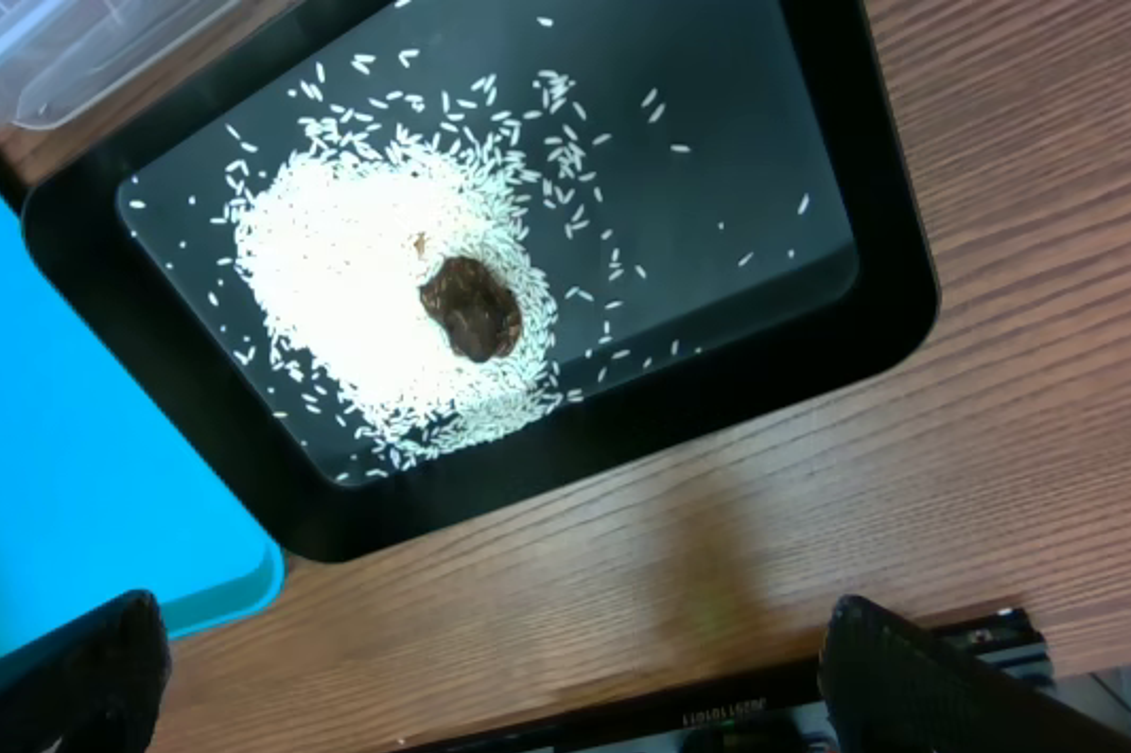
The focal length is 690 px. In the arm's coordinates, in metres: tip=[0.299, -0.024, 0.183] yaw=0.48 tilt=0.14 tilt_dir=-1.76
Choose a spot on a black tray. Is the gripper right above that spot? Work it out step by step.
Black tray: at (809, 319)
Going straight down, the gripper lands at: (536, 218)
Gap right in the picture ≈ 0.105 m
Gap up in the picture ≈ -0.034 m
Picture right, in the arm's axes = (cos(yaw), sin(yaw)) = (cos(0.48), sin(0.48)) = (0.887, 0.462)
Picture up, in the arm's axes = (-sin(yaw), cos(yaw)) = (-0.462, 0.887)
Move = gap right × picture right + gap up × picture up = 0.105 × (0.887, 0.462) + (-0.034) × (-0.462, 0.887) = (0.109, 0.018) m
Target = tip + move = (0.299, -0.024) + (0.109, 0.018) = (0.408, -0.006) m
Distance to move = √(0.109² + 0.018²) = 0.110 m
Lined up (within 0.02 m)? 0.110 ≥ 0.02, so no
